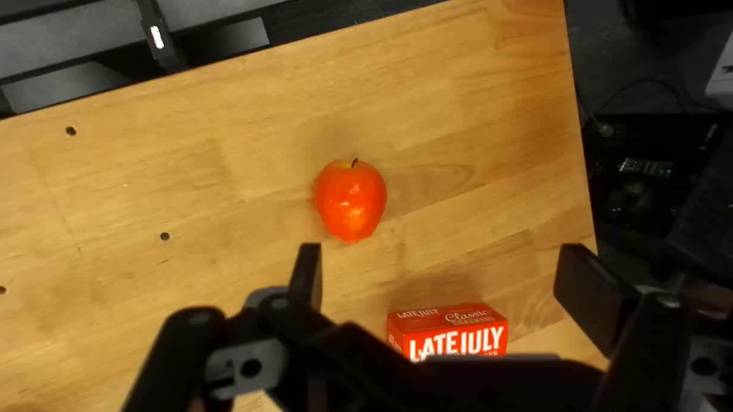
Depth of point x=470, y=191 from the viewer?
54.7 cm

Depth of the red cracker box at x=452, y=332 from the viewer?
50.7 cm

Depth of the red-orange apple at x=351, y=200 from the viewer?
43.4 cm

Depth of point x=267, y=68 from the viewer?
45.6 cm

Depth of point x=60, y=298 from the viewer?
44.6 cm

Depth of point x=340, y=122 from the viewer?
48.7 cm

